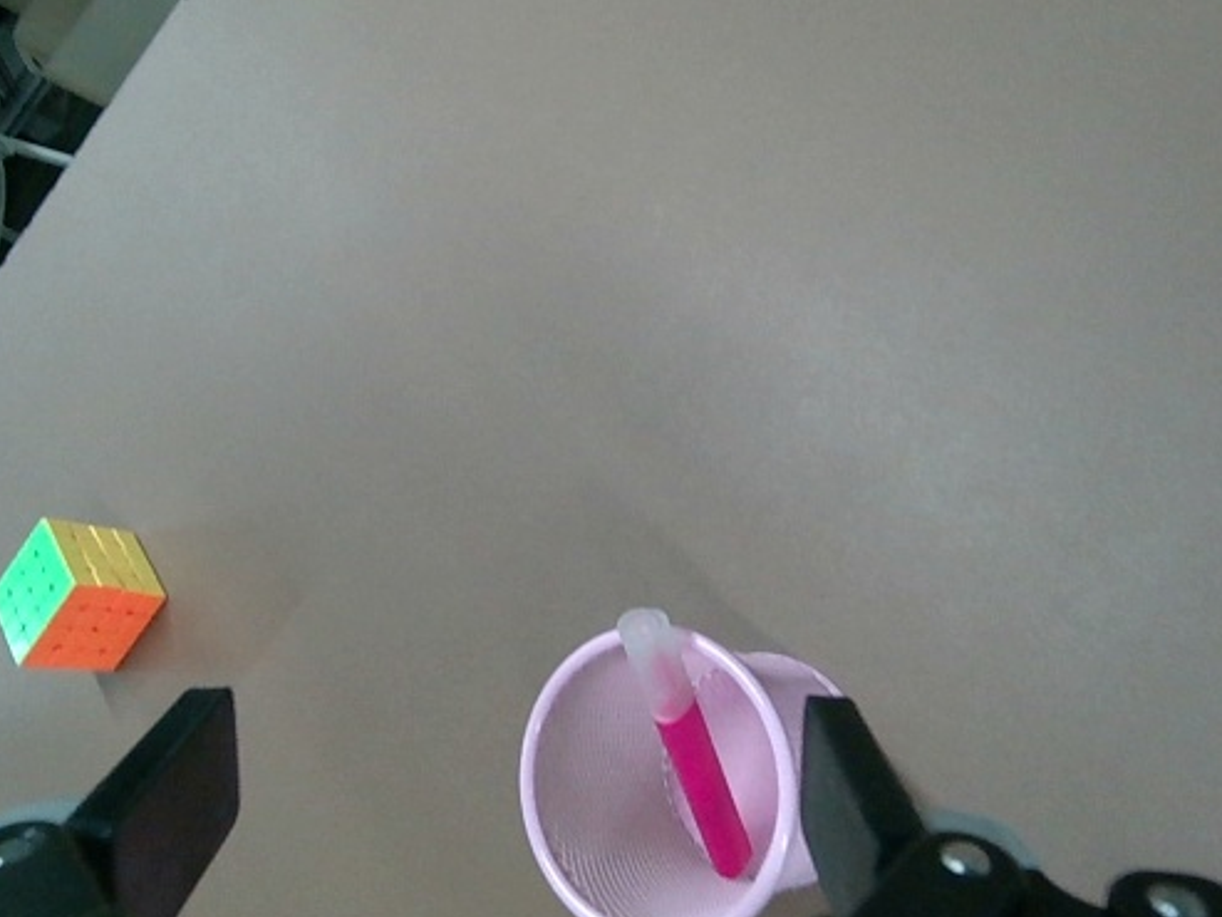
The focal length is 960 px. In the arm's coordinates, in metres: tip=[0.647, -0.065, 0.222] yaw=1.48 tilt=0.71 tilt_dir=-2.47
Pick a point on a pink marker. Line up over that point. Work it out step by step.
Pink marker: pixel (653, 643)
Going straight down, the gripper lands at: (874, 769)
Gap right in the image ≈ -0.028 m
Gap up in the image ≈ 0.034 m
Image right, in the arm's axes = (cos(yaw), sin(yaw)) = (cos(1.48), sin(1.48)) = (0.091, 0.996)
Image up, in the arm's axes = (-sin(yaw), cos(yaw)) = (-0.996, 0.091)
Move = gap right * image right + gap up * image up = -0.028 * (0.091, 0.996) + 0.034 * (-0.996, 0.091) = (-0.036, -0.025) m
Target = tip + move = (0.647, -0.065) + (-0.036, -0.025) = (0.611, -0.090) m
Length of the move = sqrt((-0.036)^2 + (-0.025)^2) = 0.044 m
Lined up before the move (within 0.02 m)? 0.044 >= 0.02, so no
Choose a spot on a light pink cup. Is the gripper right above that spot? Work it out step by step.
Light pink cup: pixel (613, 836)
Going straight down, the gripper lands at: (874, 769)
Gap right in the image ≈ -0.076 m
Gap up in the image ≈ -0.020 m
Image right, in the arm's axes = (cos(yaw), sin(yaw)) = (cos(1.48), sin(1.48)) = (0.091, 0.996)
Image up, in the arm's axes = (-sin(yaw), cos(yaw)) = (-0.996, 0.091)
Move = gap right * image right + gap up * image up = -0.076 * (0.091, 0.996) + (-0.020) * (-0.996, 0.091) = (0.013, -0.078) m
Target = tip + move = (0.647, -0.065) + (0.013, -0.078) = (0.660, -0.143) m
Length of the move = sqrt(0.013^2 + (-0.078)^2) = 0.079 m
Lined up (within 0.02 m)? 0.079 >= 0.02, so no
